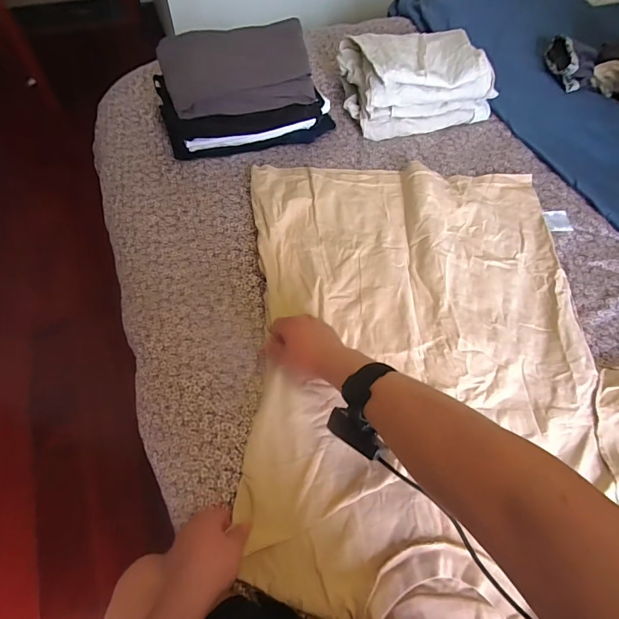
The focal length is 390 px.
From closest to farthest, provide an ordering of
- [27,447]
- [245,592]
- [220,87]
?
[245,592] < [220,87] < [27,447]

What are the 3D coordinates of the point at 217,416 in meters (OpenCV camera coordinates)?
(-0.121, 0.141, 0.508)

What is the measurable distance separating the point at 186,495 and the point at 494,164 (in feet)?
2.537

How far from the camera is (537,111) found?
803 millimetres

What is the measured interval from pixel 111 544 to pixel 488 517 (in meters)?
0.994

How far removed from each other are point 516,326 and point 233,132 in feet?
1.896

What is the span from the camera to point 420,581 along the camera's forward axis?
16.50 inches

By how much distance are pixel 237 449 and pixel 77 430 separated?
2.537 feet

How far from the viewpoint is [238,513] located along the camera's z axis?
1.477ft

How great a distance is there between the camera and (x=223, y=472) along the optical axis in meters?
0.480

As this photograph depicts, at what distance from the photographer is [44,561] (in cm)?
86.6

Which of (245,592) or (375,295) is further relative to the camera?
(375,295)

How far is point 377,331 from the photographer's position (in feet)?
1.836

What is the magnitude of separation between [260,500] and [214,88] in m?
0.643

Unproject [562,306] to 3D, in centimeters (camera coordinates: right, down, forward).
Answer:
(38.9, -0.5, 59.3)

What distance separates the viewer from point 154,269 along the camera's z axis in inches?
23.88

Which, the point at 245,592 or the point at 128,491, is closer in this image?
the point at 245,592

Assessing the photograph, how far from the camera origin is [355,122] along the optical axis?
2.591 ft

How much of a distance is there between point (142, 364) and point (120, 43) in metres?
1.736

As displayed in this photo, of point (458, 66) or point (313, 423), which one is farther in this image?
point (458, 66)

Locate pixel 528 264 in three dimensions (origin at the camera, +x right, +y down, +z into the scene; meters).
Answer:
(0.363, -0.075, 0.638)

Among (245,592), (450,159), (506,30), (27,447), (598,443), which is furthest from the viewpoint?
(27,447)

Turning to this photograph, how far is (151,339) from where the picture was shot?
562 millimetres
